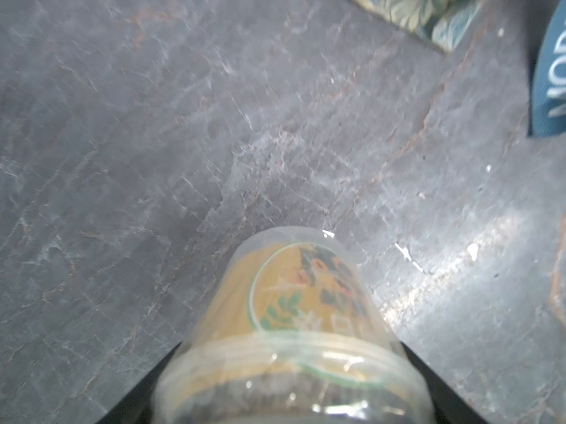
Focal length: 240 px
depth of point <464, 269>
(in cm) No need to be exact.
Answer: Approx. 16cm.
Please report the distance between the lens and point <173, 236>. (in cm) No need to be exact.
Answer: Approx. 18cm.
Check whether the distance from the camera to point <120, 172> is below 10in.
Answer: Yes.
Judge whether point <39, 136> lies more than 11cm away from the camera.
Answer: Yes.
